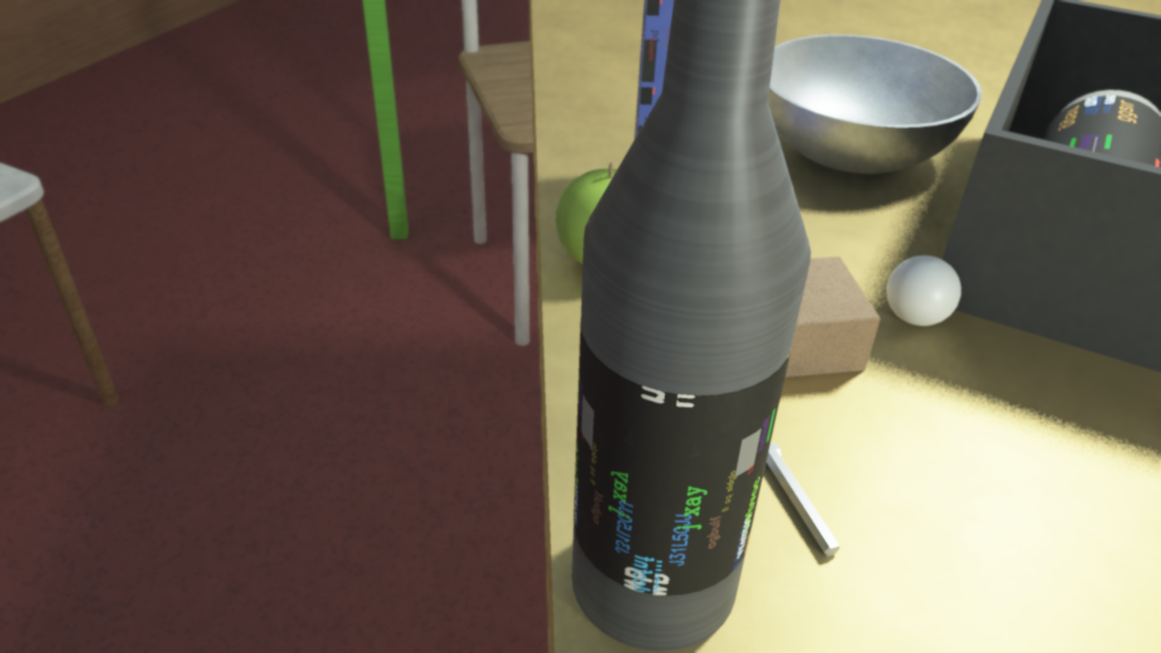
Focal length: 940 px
For my depth test, please say which of point (51, 501) and the hex key at (801, 502) is the farther object. Answer: It would be point (51, 501).
For the bowl at (871, 97) and point (977, 170), how much farther from the camera is the first? Answer: It's 25.0 cm deeper.
Please report the distance between the lens and the ball at (923, 290). Answer: It's roughly 55.6 cm from the lens.
How far apart are the bowl at (871, 97) and the hex key at (801, 502) in real space, point to point? Answer: Best guess: 45.4 cm.
Depth reading at point (812, 98)? Answer: 79.1 cm from the camera.
Estimate the depth separation of point (35, 209) relative to point (939, 114). Answer: Around 71.2 cm deeper.
the depth at point (1039, 93)? Answer: 74.0 cm or so.
What depth does the camera see point (367, 164) at? Answer: It's roughly 244.3 cm from the lens.
